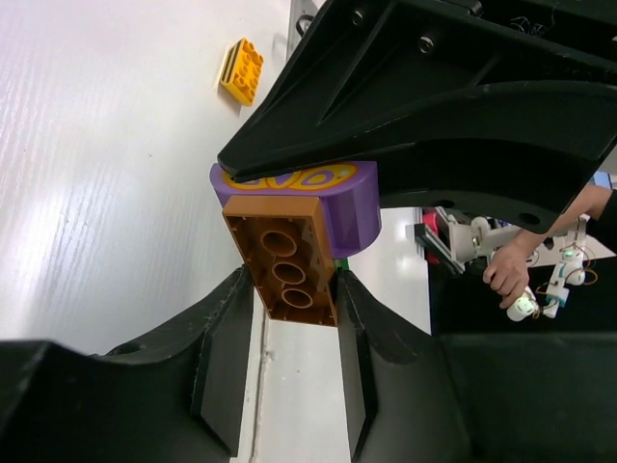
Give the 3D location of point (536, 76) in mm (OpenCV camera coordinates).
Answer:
(64, -44, 106)

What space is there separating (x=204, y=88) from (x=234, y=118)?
0.042 m

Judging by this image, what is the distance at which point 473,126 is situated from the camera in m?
0.115

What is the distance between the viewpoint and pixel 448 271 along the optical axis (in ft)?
3.577

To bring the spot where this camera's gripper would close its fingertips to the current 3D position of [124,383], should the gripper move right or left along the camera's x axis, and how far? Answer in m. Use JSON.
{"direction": "left", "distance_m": 0.017}

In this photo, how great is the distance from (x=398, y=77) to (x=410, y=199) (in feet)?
0.166

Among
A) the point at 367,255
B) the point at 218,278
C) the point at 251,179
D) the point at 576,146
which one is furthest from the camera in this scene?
the point at 367,255

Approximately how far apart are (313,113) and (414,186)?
5.1 centimetres

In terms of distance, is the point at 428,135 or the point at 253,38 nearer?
the point at 428,135

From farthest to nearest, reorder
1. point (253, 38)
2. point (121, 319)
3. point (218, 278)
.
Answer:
point (253, 38) → point (218, 278) → point (121, 319)

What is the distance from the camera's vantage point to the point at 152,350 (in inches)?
2.86

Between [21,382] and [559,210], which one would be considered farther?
[559,210]

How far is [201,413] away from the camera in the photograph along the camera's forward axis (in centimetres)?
7.9

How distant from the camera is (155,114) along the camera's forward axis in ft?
0.955

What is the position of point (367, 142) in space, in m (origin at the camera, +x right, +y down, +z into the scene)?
(0.018, -0.029, 0.124)

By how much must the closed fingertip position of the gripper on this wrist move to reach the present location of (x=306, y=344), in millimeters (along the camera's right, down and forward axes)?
(0, 107, 270)

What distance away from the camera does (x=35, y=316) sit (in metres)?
0.204

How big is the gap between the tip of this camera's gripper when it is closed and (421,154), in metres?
0.072

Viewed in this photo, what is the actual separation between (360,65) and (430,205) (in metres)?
0.067

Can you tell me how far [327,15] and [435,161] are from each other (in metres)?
0.069

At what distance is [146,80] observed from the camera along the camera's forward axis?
28.7 cm

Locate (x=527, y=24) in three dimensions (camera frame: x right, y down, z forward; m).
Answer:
(0.067, -0.064, 0.116)

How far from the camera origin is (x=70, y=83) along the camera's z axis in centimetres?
23.7

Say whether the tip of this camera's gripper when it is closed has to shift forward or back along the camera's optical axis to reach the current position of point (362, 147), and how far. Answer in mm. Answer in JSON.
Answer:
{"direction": "back", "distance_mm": 24}

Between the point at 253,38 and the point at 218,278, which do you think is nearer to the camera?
the point at 218,278

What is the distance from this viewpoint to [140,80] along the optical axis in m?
0.282

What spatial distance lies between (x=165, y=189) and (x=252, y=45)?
0.606ft
